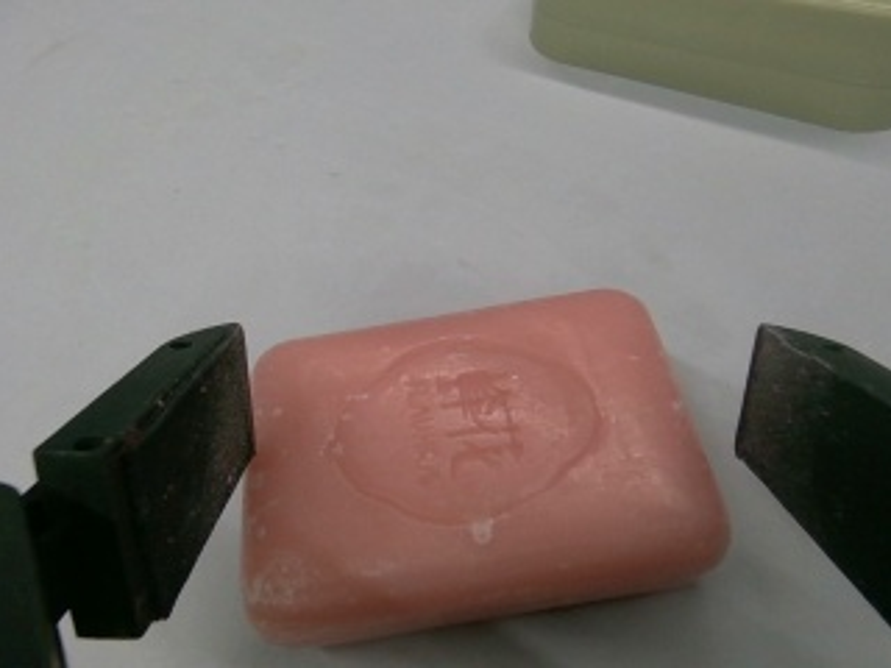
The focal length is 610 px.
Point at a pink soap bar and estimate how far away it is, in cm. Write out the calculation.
Position in the image: (480, 482)
Opposite edges: (246, 503), (691, 429)
Apparent size = sqrt((691 - 246)^2 + (503 - 429)^2) = 451 px
Actual size ≈ 7.6 cm
Distance = focal length * actual size / apparent size = 610 * 7.6 / 451 = 10.3 cm
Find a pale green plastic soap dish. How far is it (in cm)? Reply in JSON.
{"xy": [833, 62], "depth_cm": 16.2}
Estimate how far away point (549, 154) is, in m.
0.18
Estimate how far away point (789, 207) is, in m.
0.16
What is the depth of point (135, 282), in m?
0.17
